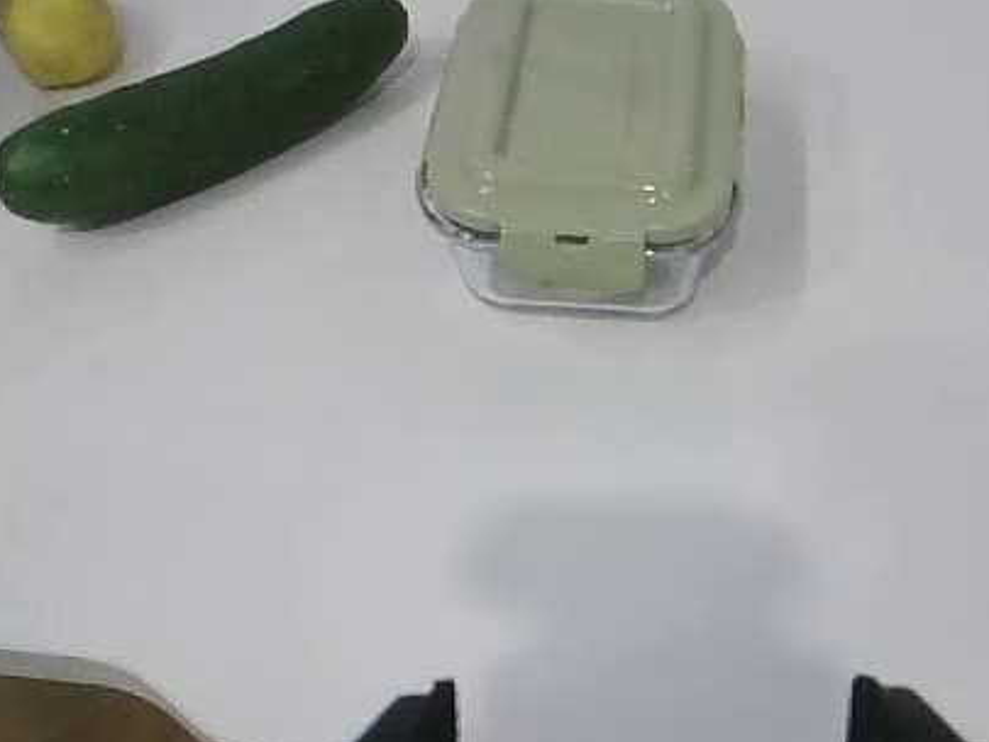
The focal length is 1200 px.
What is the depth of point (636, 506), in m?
0.375
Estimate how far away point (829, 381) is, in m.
0.408
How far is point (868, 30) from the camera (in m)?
0.534
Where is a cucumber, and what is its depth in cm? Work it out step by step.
Location: (147, 145)
Edges: (3, 200), (404, 40)
Apparent size = sqrt((404 - 3)**2 + (200 - 40)**2) = 432 px
Actual size ~ 16.6 cm
Depth = focal length * actual size / apparent size = 1200 * 16.6 / 432 = 46.1 cm
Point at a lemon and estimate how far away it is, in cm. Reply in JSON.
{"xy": [54, 23], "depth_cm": 46.7}
